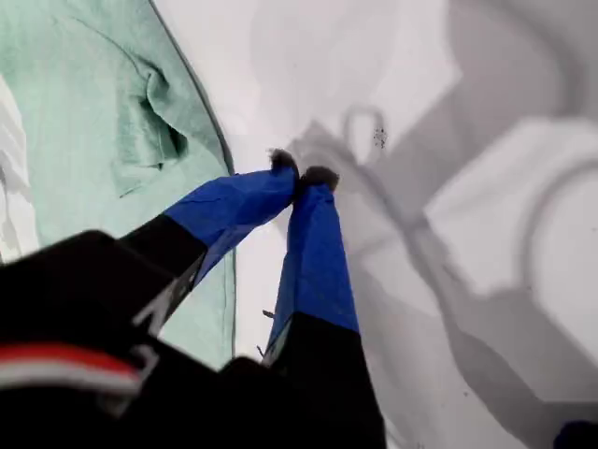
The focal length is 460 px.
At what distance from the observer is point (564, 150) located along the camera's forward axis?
12.3cm

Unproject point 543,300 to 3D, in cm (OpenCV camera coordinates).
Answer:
(7.5, 2.3, 14.0)

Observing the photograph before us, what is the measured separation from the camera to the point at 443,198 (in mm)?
151

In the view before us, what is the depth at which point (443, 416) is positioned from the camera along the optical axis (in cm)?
18.0

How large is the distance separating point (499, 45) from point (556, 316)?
81 millimetres

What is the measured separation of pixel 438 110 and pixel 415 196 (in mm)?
30

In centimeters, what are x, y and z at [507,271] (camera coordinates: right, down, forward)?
(6.6, 1.5, 14.5)

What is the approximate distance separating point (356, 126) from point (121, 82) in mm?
152

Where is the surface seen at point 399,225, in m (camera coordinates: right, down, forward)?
(0.037, 0.000, 0.166)

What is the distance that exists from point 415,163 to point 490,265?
4.1cm

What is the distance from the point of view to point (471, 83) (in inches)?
5.20

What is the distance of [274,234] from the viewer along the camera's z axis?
0.217 metres

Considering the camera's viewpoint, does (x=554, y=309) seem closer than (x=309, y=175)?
Yes

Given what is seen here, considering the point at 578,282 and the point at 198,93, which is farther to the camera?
the point at 198,93

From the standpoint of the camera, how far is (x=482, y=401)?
0.166 m

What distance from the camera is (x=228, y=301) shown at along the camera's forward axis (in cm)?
26.3

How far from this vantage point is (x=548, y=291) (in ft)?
0.455

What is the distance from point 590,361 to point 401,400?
0.078m

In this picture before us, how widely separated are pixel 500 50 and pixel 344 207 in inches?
3.08

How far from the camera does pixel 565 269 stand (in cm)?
13.3
